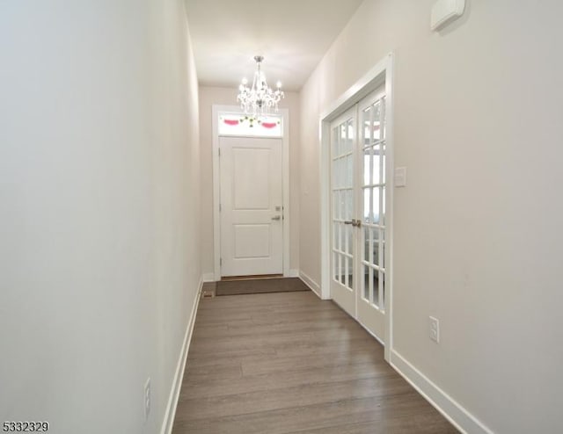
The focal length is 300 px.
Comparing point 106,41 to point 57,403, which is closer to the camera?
point 57,403

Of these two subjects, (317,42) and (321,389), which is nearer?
(321,389)

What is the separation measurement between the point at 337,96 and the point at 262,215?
212 cm

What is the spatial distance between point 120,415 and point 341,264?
2.63 m

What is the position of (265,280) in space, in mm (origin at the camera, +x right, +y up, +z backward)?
(-236, -924, -4336)

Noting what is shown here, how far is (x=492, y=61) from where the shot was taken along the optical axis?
1.30 metres

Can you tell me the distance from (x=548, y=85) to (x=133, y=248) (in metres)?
1.57

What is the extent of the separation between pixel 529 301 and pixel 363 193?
62.9 inches

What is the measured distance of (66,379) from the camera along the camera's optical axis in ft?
1.92

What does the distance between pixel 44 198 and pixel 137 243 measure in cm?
51

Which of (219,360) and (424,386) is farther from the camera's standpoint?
(219,360)

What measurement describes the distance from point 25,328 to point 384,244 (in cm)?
215

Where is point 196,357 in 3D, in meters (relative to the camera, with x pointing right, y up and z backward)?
(-0.62, -1.03, -2.20)

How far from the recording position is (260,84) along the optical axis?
348 cm

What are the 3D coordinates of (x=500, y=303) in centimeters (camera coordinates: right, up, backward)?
(94, -37, -129)

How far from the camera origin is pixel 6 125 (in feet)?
1.47

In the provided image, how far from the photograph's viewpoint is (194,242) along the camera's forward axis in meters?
3.32

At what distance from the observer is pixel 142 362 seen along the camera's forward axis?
3.46 ft

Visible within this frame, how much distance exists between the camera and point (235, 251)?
4.49 meters

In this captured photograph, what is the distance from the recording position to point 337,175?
3275 mm

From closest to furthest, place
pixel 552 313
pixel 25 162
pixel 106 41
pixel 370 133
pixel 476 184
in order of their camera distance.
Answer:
pixel 25 162, pixel 106 41, pixel 552 313, pixel 476 184, pixel 370 133

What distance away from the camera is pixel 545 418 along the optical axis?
1.12m

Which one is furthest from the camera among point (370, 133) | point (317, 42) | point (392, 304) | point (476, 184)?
point (317, 42)
